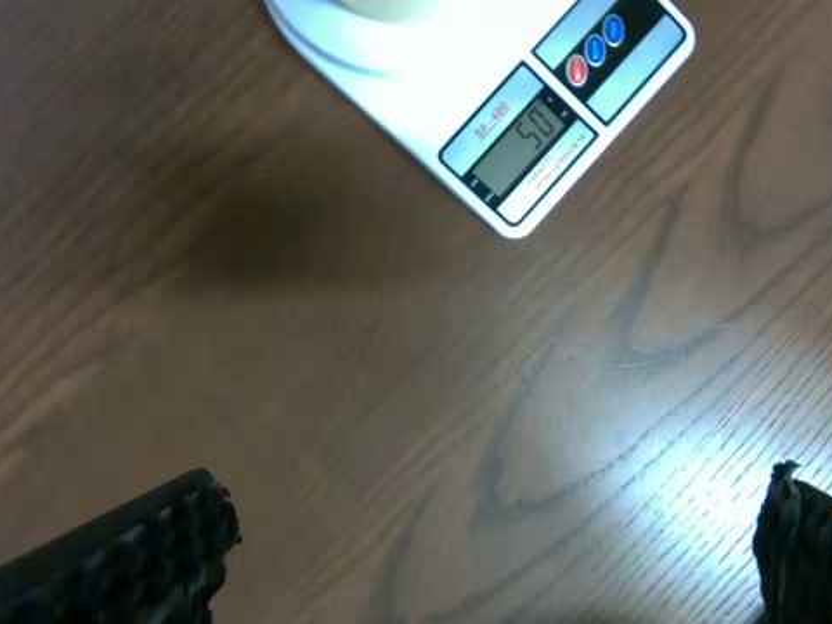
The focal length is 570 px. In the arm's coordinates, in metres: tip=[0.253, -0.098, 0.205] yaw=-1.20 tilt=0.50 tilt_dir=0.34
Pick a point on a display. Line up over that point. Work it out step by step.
Display: at (522, 144)
Where the gripper would land: (489, 391)
Gap right in the picture ≈ 0.016 m
Gap up in the picture ≈ 0.130 m
Picture right, in the arm's axes = (cos(yaw), sin(yaw)) = (cos(-1.20), sin(-1.20)) = (0.362, -0.932)
Picture up, in the arm's axes = (-sin(yaw), cos(yaw)) = (0.932, 0.362)
Move = gap right × picture right + gap up × picture up = 0.016 × (0.362, -0.932) + 0.130 × (0.932, 0.362) = (0.127, 0.032) m
New position = tip + move = (0.253, -0.098) + (0.127, 0.032) = (0.380, -0.066) m
Length of the move = √(0.127² + 0.032²) = 0.131 m
Lined up before the move (within 0.02 m)? 0.131 ≥ 0.02, so no
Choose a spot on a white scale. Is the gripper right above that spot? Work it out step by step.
White scale: at (507, 84)
Where the gripper would land: (489, 391)
Gap right in the picture ≈ 0.008 m
Gap up in the picture ≈ 0.160 m
Picture right, in the arm's axes = (cos(yaw), sin(yaw)) = (cos(-1.20), sin(-1.20)) = (0.362, -0.932)
Picture up, in the arm's axes = (-sin(yaw), cos(yaw)) = (0.932, 0.362)
Move = gap right × picture right + gap up × picture up = 0.008 × (0.362, -0.932) + 0.160 × (0.932, 0.362) = (0.152, 0.050) m
New position = tip + move = (0.253, -0.098) + (0.152, 0.050) = (0.405, -0.048) m
Length of the move = √(0.152² + 0.050²) = 0.160 m
Lined up (within 0.02 m)? 0.160 ≥ 0.02, so no
